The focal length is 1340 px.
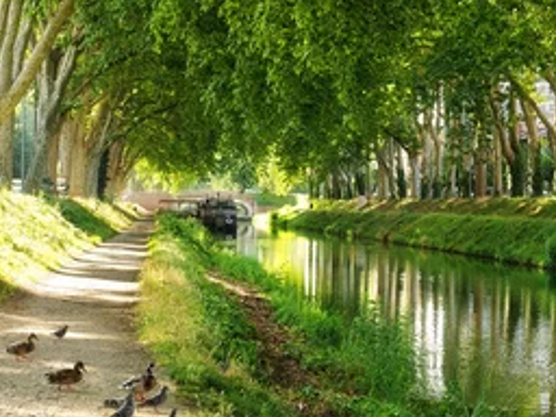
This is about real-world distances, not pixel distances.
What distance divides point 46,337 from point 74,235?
23010mm

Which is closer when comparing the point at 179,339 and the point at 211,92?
the point at 179,339

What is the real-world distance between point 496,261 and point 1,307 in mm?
29701

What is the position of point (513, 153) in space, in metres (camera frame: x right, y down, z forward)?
(10.63, -2.50, 60.27)

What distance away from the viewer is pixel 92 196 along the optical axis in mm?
70775

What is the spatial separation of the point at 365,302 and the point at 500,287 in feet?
27.7

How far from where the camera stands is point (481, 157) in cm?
6598

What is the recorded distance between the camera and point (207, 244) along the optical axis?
139 feet

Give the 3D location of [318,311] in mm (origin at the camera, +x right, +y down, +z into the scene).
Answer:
(685, 1758, 22806)

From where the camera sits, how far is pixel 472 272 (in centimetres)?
4060

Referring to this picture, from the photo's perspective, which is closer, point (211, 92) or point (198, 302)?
point (198, 302)

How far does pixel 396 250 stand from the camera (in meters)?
56.8

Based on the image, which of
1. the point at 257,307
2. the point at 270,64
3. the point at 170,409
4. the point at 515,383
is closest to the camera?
the point at 170,409

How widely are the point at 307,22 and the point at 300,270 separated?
22108 millimetres

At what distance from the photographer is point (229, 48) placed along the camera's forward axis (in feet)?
108

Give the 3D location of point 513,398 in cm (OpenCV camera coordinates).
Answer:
(294, 237, 1663)

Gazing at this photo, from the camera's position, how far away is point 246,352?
16052 millimetres

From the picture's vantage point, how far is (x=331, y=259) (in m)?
50.4

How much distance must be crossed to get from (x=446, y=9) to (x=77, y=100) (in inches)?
1269

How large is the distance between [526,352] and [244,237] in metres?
57.2

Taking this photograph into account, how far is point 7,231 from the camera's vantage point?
2778cm

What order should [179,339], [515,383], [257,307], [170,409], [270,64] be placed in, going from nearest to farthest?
[170,409] < [179,339] < [515,383] < [257,307] < [270,64]

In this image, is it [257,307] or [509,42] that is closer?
[257,307]
